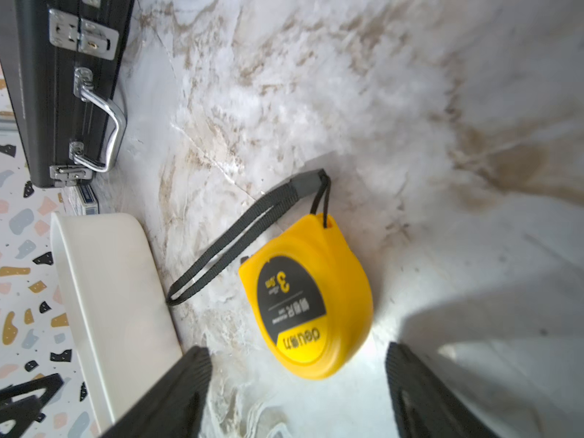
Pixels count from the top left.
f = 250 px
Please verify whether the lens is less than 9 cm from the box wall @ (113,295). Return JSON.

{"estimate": false}

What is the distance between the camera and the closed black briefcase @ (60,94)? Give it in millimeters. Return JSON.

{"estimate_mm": 234}

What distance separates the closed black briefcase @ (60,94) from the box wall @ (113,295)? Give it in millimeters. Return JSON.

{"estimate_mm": 180}

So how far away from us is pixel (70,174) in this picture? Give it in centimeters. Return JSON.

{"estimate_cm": 32.3}

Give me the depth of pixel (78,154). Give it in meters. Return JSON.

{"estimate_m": 0.292}

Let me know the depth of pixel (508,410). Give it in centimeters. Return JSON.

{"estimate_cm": 7.6}

